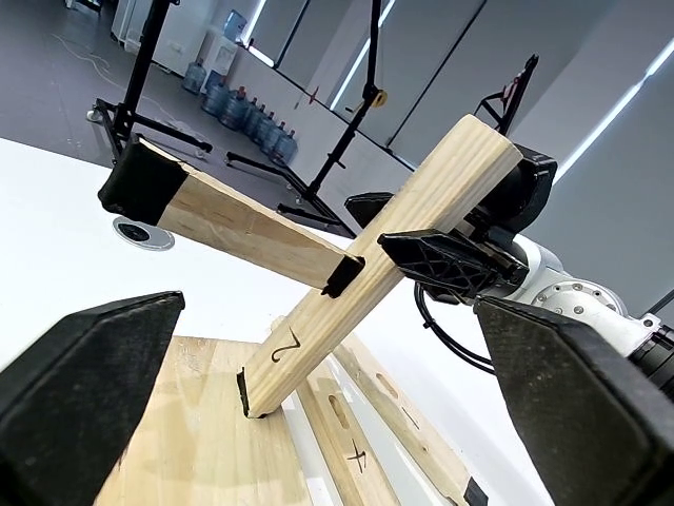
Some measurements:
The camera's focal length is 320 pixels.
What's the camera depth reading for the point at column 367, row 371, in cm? 34.3
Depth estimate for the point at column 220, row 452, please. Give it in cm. 18.3
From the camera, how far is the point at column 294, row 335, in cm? 21.5
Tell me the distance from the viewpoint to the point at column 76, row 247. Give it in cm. 27.4
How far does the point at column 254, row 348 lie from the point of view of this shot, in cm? 26.4
